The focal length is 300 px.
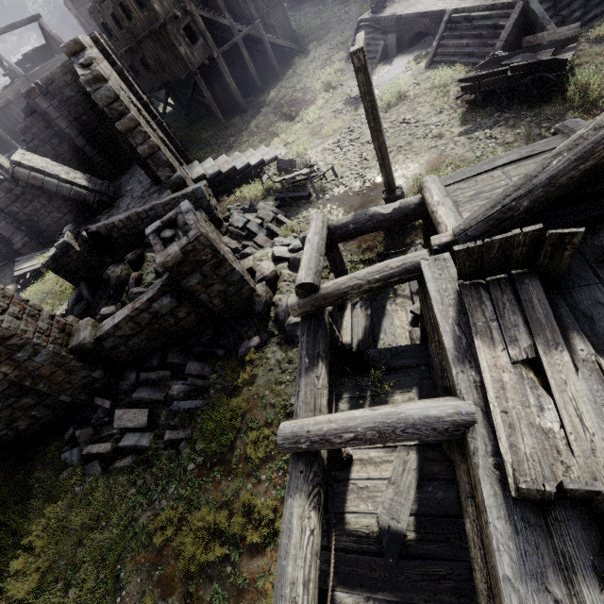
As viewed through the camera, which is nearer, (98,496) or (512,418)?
(512,418)

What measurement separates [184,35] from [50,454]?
2491 centimetres

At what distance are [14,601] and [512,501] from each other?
988cm

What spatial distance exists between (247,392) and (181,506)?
2.77 m

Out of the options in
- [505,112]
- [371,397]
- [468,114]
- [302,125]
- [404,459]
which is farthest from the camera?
[302,125]

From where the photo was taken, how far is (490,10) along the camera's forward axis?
12523mm

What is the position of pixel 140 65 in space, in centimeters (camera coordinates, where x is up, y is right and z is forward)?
(1902, -1302, 2430)

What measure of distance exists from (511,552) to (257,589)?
504 cm

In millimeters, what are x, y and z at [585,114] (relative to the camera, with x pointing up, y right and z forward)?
(5578, 8444, 8992)

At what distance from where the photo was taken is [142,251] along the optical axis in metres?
11.5

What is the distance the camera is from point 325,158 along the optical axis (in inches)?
558

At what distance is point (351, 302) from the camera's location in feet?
27.2

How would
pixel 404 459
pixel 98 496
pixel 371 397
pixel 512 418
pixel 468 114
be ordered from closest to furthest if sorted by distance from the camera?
pixel 512 418, pixel 404 459, pixel 371 397, pixel 98 496, pixel 468 114

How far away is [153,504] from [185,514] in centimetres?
96

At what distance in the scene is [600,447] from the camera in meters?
2.29

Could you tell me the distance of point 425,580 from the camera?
177 inches

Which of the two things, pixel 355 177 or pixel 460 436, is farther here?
pixel 355 177

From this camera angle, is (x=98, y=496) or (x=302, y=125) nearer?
(x=98, y=496)

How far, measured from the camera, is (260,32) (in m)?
23.4

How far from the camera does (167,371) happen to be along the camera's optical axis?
8570mm

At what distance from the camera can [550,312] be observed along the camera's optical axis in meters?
2.99

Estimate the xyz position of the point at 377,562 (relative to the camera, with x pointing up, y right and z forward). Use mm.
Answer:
(-4190, 1209, 4867)

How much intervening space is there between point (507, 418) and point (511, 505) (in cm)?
66
